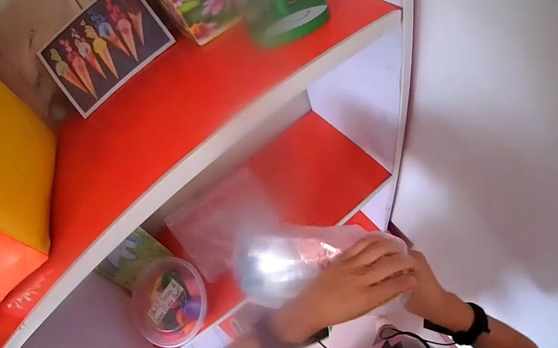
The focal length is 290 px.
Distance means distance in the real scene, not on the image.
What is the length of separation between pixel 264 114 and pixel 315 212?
13.92 inches

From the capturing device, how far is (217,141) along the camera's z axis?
22.5 cm

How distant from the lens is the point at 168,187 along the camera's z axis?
8.64 inches

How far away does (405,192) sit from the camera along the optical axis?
66.3cm

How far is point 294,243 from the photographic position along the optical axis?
0.320 metres

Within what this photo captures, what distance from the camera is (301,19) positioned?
9.75 inches

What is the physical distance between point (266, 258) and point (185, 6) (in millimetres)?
298

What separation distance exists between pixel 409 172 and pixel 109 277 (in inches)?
27.01

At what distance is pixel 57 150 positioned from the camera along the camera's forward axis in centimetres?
29.6

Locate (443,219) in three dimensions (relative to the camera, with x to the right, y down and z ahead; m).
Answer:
(0.355, 0.090, 0.550)

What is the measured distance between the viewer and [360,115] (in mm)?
489

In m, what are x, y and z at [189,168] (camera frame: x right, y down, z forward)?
(-0.070, -0.006, 0.222)

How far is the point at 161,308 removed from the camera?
1.513ft

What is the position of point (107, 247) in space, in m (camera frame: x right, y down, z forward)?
(-0.145, 0.059, 0.209)

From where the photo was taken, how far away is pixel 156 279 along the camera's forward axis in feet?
1.743
